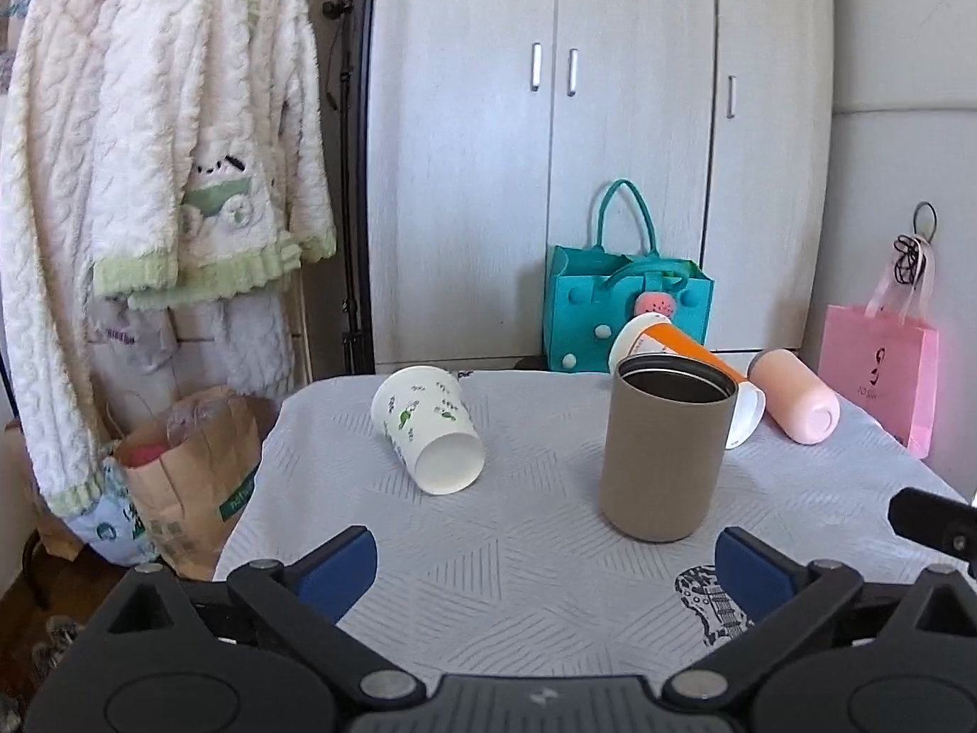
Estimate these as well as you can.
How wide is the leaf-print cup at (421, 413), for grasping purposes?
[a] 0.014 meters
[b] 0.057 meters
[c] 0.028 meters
b
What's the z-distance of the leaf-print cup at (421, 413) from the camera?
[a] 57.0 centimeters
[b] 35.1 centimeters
b
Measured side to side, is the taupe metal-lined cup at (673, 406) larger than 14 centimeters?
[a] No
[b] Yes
a
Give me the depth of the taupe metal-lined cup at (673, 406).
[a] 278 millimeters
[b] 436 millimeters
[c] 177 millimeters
a
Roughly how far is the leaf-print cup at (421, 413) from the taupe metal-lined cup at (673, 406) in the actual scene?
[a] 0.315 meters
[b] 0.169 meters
b
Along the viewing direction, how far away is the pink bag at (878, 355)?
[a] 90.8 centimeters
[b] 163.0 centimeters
a
